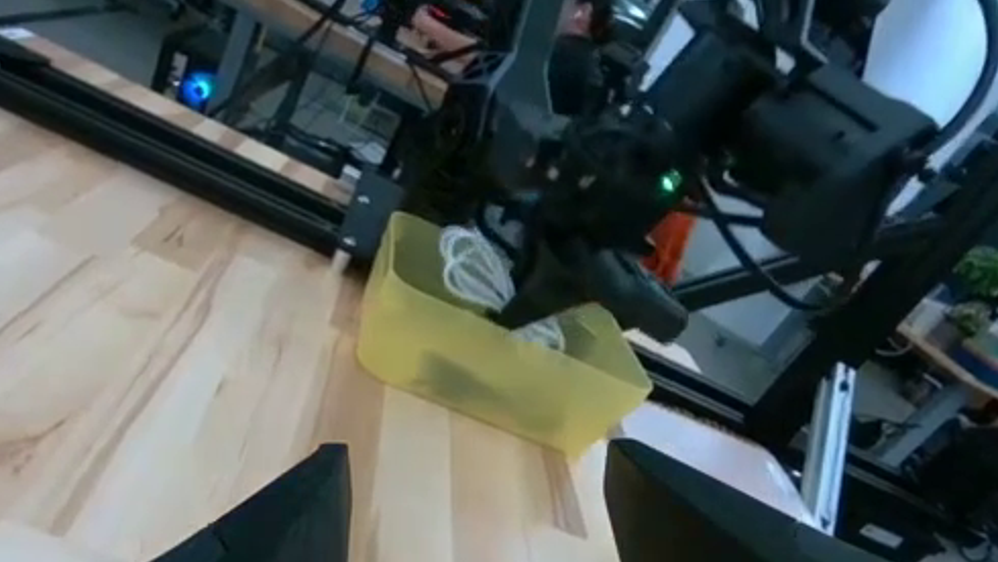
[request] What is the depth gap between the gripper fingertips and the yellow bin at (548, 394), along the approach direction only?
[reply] 27.5 cm
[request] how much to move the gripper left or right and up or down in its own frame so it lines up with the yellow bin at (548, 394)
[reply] 6.9 cm to the right, 10.4 cm down
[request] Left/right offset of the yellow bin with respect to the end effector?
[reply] 6.9 cm to the right
